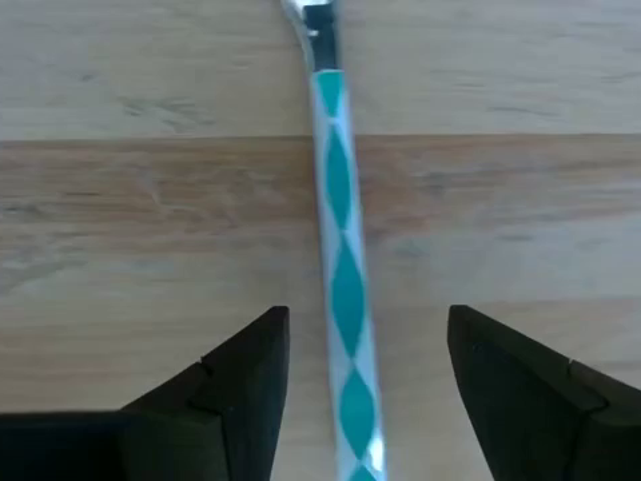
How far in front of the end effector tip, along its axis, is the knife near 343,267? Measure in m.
0.006
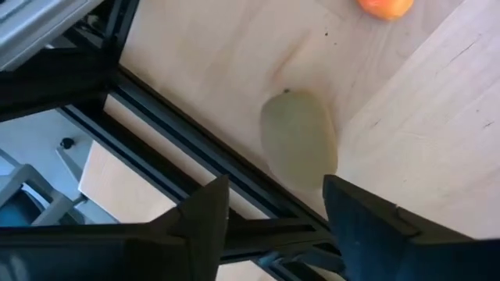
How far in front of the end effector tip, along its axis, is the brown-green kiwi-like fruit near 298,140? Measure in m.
0.050
